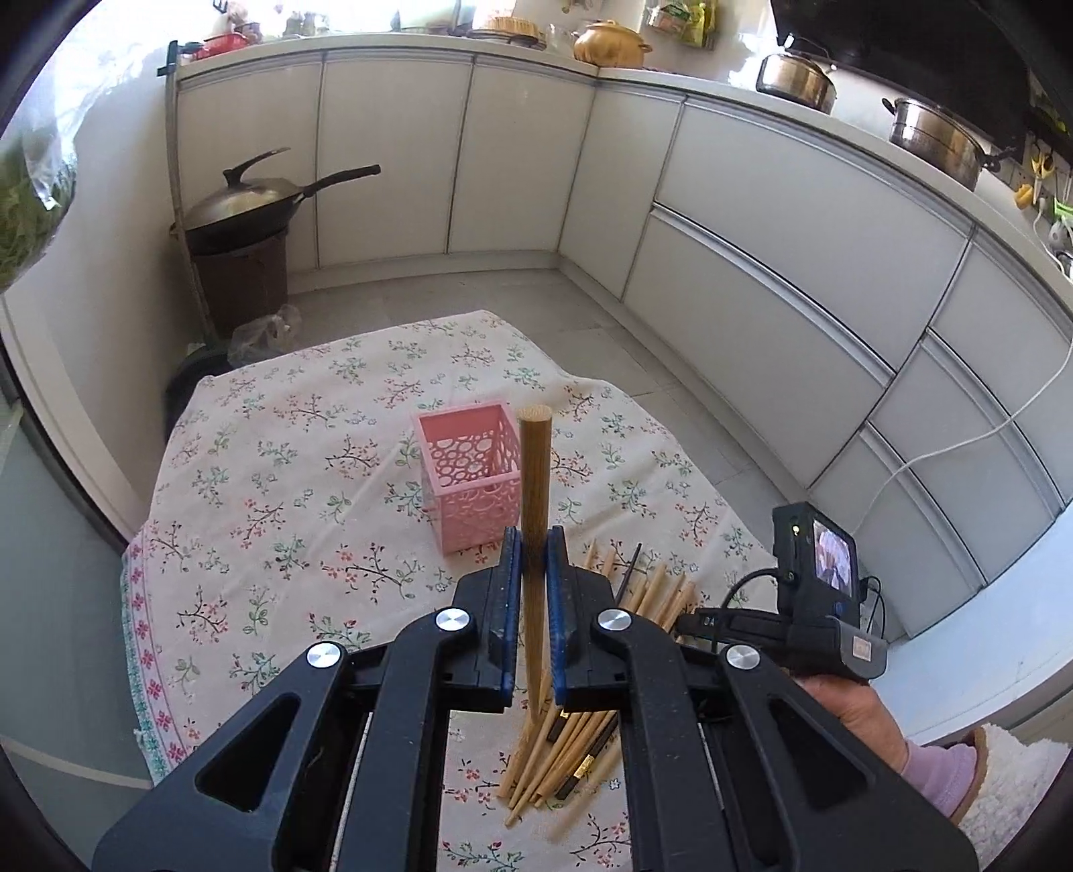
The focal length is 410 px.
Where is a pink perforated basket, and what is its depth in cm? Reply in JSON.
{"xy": [471, 467], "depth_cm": 35.4}
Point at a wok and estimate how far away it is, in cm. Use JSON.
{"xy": [243, 213], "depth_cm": 57.5}
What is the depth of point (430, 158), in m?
0.94
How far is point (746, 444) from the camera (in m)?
0.92
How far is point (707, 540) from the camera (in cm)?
39.6
